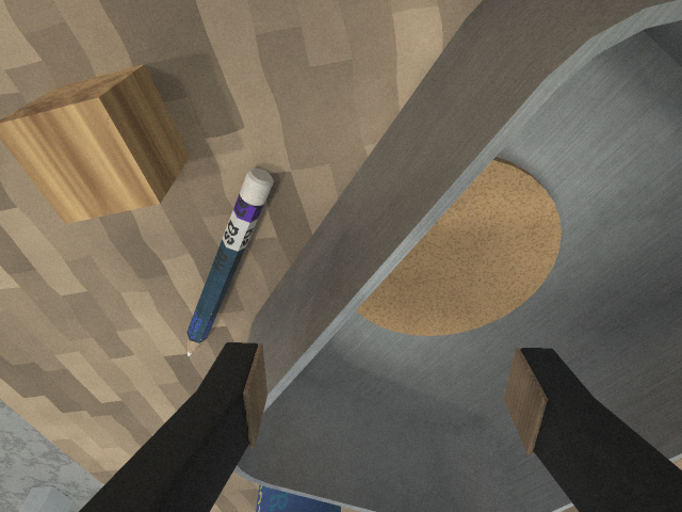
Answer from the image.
**Question:** Now determine: the spot at pixel (563,15) or the spot at pixel (635,244), which is farther from the camera?
a) the spot at pixel (563,15) b) the spot at pixel (635,244)
**Answer:** b

**Question:** please estimate depth for the pencil seen at (229,254)
a) 165 mm b) 325 mm
**Answer:** a

**Question:** Say the depth of the bin seen at (590,307).
a) 192 mm b) 119 mm
**Answer:** a

**Question:** From where the camera sits, does the coaster seen at (473,258) lie nearer than the block seen at (98,145)?
a) No b) Yes
**Answer:** a

**Question:** Say the depth of the spot at pixel (525,44).
a) 87 mm b) 139 mm
**Answer:** a

